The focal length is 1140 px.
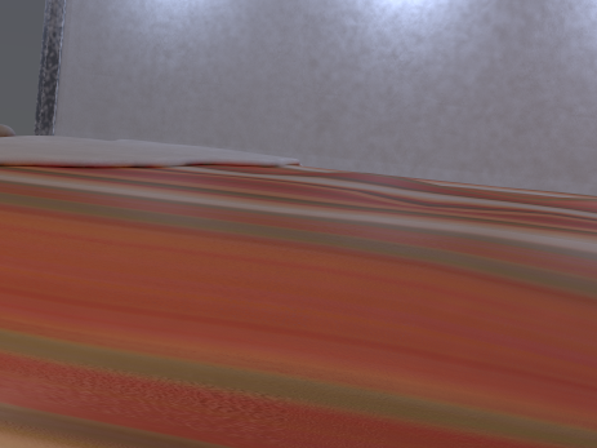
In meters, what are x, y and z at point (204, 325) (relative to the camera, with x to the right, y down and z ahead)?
(-0.09, 0.10, 1.17)

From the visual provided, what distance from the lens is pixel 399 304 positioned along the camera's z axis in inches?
45.0

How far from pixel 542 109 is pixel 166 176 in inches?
95.1

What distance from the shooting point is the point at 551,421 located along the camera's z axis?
3.37 feet

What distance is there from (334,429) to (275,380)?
3.0 inches

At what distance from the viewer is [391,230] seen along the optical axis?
134 centimetres

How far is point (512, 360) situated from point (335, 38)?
340 cm

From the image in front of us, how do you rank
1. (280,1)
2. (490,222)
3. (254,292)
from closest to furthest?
(254,292), (490,222), (280,1)

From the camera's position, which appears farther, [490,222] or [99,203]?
[490,222]

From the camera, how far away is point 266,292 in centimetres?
118

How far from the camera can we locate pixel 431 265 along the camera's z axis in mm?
1189

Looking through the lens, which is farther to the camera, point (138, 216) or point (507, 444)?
point (138, 216)

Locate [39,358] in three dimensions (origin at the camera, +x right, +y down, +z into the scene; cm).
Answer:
(-26, 13, 121)

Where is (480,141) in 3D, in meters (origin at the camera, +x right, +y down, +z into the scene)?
(0.67, -0.30, 4.17)

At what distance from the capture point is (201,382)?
1140mm

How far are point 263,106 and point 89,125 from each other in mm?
782

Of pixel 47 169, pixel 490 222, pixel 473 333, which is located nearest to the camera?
pixel 473 333

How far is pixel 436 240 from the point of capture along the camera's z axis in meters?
1.28

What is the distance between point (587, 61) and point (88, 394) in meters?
3.17

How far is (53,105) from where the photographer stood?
4.85 meters

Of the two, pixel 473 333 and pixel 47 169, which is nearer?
pixel 473 333

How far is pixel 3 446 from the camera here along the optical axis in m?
1.22

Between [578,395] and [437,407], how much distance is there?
130 millimetres
